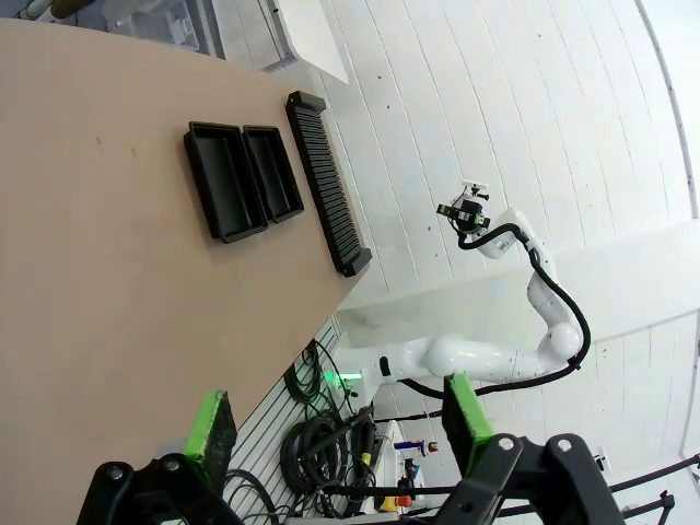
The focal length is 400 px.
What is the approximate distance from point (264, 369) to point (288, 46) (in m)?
1.010

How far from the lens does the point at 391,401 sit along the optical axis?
241.5 cm

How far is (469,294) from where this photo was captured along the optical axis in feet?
6.750

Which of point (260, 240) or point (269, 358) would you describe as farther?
point (260, 240)

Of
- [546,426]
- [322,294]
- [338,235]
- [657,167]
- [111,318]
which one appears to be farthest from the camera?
[546,426]

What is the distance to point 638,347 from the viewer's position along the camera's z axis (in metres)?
1.960

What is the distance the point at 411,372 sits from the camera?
108.4 centimetres

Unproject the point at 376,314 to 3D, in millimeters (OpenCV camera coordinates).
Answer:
(158, 270, 2270)

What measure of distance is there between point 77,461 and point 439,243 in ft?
6.660

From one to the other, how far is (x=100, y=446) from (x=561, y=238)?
2.233 m

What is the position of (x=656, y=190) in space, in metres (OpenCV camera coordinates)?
(1.725, -0.431, 1.712)

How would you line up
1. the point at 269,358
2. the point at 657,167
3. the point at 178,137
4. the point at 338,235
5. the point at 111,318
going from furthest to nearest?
the point at 657,167
the point at 338,235
the point at 269,358
the point at 178,137
the point at 111,318

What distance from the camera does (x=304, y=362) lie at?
100.4cm

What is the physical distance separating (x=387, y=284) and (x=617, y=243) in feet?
4.467

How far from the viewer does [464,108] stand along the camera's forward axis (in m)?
1.955

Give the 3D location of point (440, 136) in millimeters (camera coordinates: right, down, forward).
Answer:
(489, -708, 2016)

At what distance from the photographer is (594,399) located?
2.148 m

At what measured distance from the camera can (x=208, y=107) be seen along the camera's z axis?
610mm

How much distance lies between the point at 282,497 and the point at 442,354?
55.0cm

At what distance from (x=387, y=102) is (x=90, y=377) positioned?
205.0 centimetres

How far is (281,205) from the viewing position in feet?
2.567

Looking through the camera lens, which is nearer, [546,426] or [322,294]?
[322,294]

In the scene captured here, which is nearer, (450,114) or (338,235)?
(338,235)
